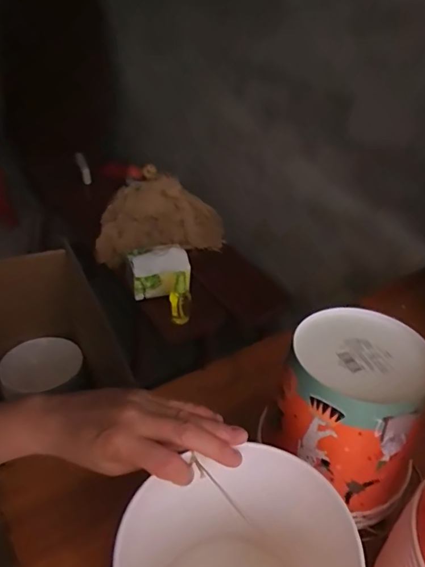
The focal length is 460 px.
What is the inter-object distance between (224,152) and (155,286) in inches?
29.75

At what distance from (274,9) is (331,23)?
0.507 ft

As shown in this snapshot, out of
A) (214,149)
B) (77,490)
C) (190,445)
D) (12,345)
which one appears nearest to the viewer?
(190,445)

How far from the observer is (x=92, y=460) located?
0.342 meters

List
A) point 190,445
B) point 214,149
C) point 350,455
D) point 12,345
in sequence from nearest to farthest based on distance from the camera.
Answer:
point 190,445 → point 350,455 → point 12,345 → point 214,149

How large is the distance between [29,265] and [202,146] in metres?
0.911

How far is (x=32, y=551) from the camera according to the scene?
409 mm

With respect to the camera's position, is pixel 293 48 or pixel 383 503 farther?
pixel 293 48

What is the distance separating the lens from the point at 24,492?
45.4 cm

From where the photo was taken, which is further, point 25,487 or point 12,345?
point 12,345

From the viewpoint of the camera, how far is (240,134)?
1.514 meters

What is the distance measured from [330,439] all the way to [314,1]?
118.8 cm

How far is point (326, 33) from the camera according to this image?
125.3 cm

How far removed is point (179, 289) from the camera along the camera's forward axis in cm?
94.6

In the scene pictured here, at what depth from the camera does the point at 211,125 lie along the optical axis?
1.480 metres

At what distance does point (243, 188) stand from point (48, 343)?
3.253 ft

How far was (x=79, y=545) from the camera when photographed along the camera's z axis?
41.1 centimetres

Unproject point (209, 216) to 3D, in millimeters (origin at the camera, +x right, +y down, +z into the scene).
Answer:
(-7, -178, 1253)

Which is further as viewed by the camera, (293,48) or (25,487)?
(293,48)

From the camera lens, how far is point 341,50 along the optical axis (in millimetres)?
1284

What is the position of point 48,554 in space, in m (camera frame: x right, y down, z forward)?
(-0.150, 0.247, 0.406)

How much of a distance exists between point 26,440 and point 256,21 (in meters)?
1.217

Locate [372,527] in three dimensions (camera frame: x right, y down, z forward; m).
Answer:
(0.161, 0.245, 0.434)
